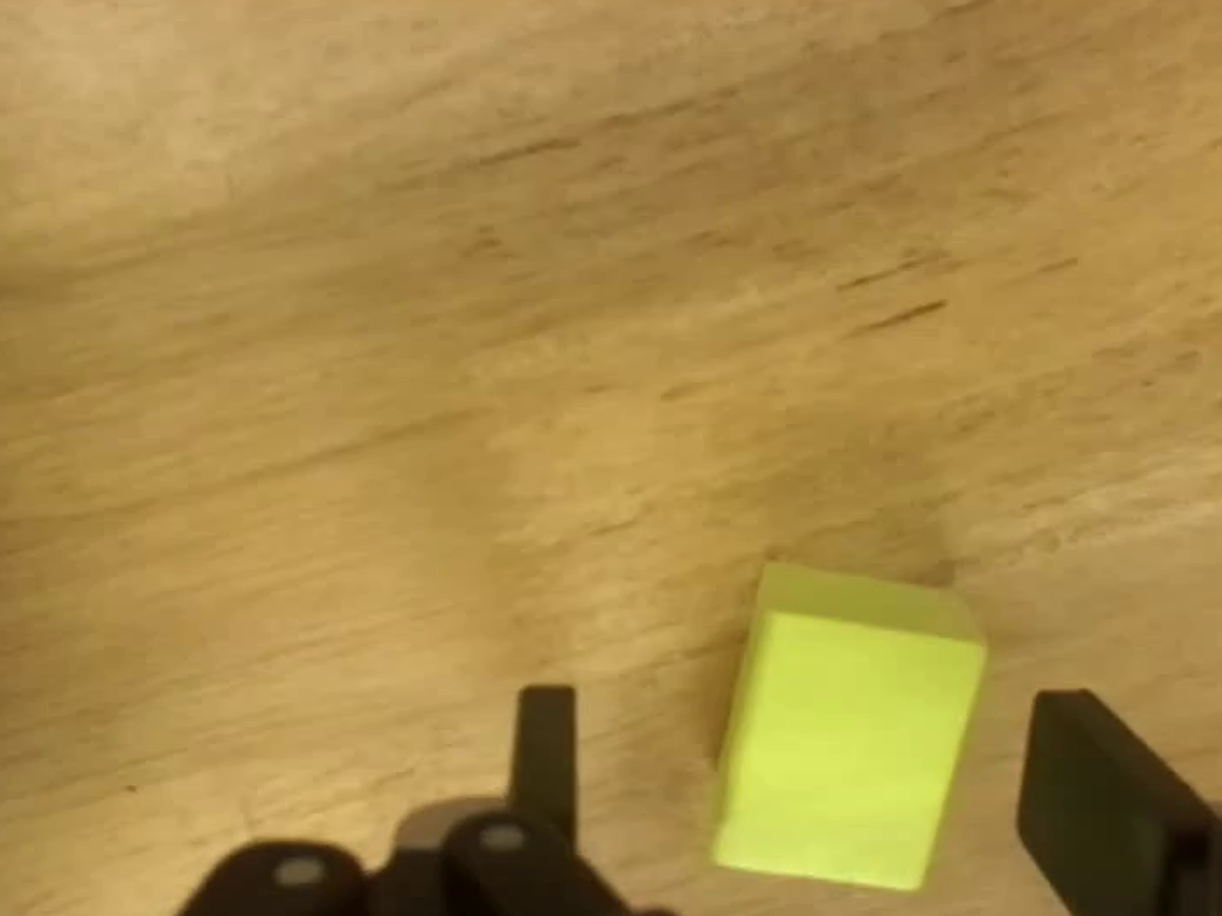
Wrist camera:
> At which pixel can you see the yellow block, and how far away, in meters?
(850, 736), 0.158m
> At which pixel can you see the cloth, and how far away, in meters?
No cloth in view.
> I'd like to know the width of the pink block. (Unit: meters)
No pink block in view.
